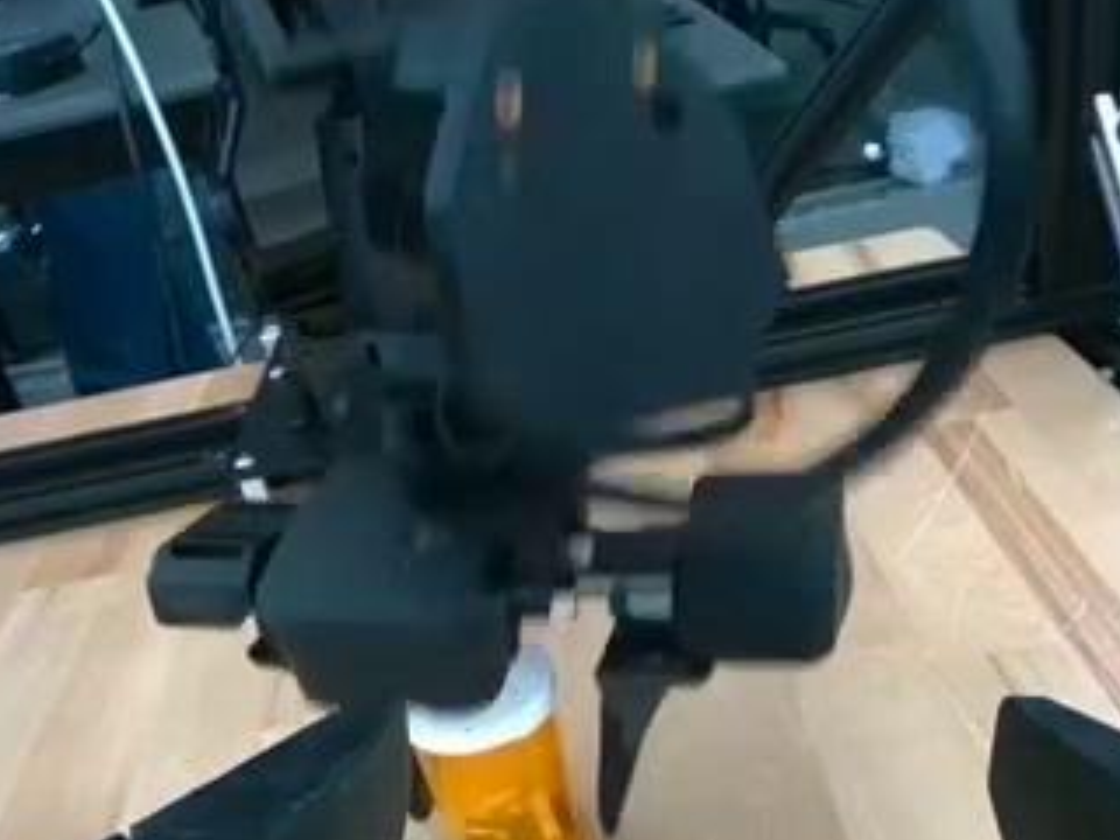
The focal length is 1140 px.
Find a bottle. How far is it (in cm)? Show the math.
Pixel: (488, 750)
Edges: (432, 786), (560, 764)
Size in the image = sqrt((560 - 432)**2 + (786 - 764)**2) = 130 px
Physical size ~ 3.5 cm
Depth = focal length * physical size / size in the image = 1140 * 3.5 / 130 = 30.7 cm
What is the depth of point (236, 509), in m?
0.325
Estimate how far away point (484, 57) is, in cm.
18.5
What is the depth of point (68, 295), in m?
2.052
